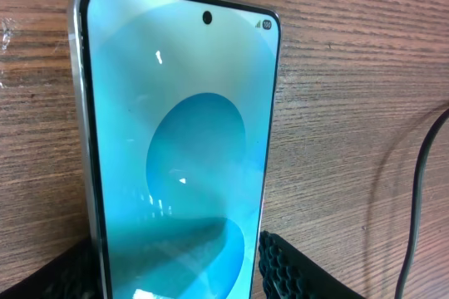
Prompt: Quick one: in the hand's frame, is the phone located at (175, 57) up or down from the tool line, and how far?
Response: Up 6.3 centimetres.

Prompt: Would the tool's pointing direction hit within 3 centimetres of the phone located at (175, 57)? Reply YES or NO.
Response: NO.

